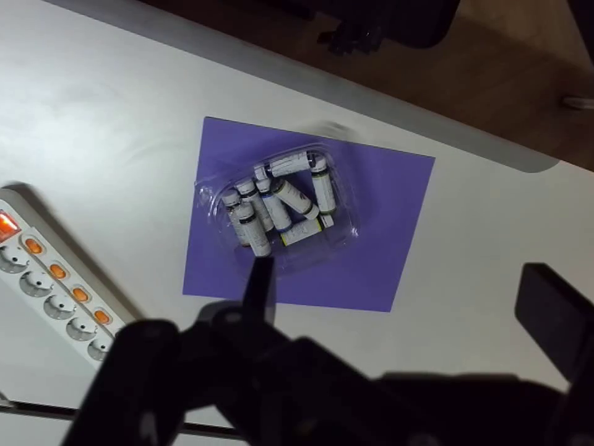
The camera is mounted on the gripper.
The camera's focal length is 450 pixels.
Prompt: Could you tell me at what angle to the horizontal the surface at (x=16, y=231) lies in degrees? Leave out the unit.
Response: 3

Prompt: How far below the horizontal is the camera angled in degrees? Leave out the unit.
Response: 66

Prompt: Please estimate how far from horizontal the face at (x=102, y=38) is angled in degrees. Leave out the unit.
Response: 0

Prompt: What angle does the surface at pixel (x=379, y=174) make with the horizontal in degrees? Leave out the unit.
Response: 0

